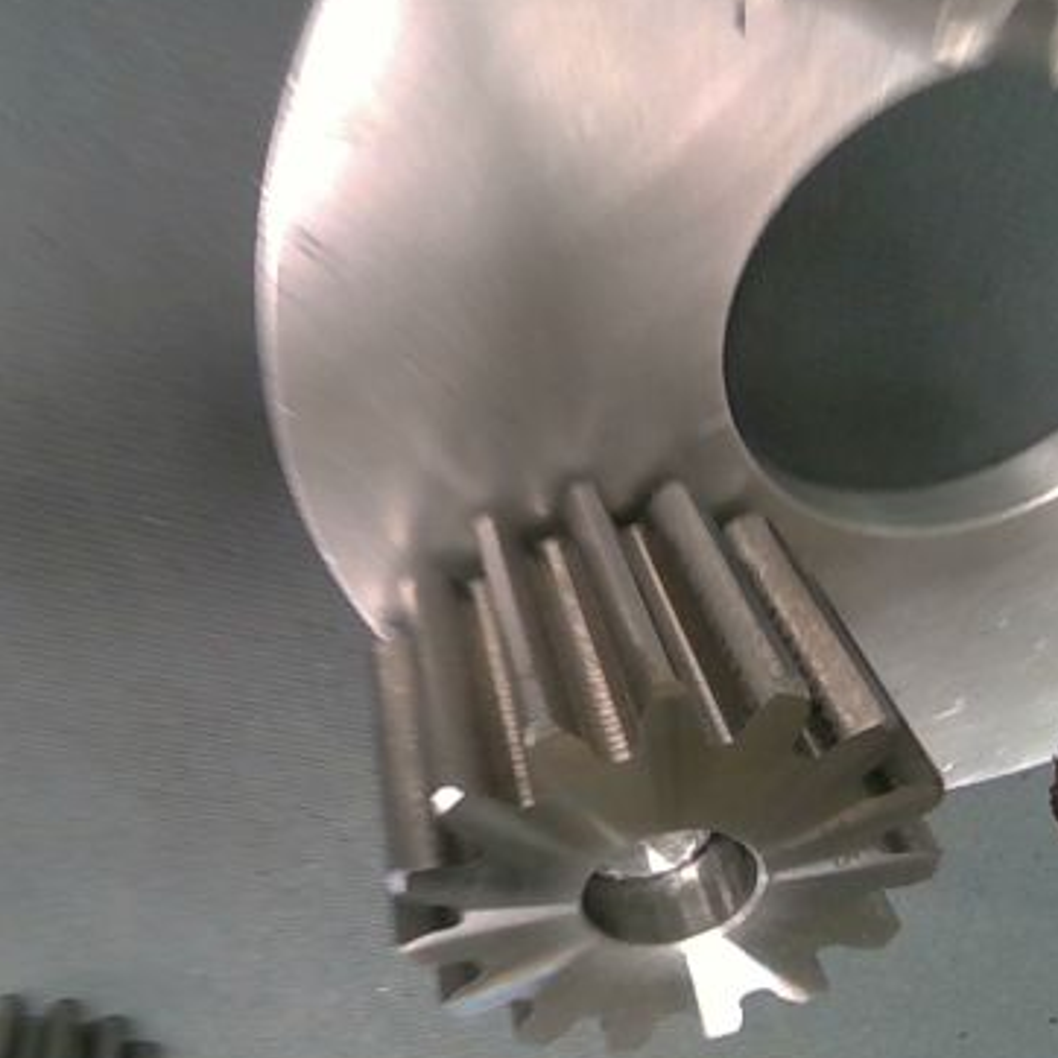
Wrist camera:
Prompt: How much jaw opening does the larger gear seen at <659, 790> require? Reply in plain English.
Response: Just about 1.8 in.

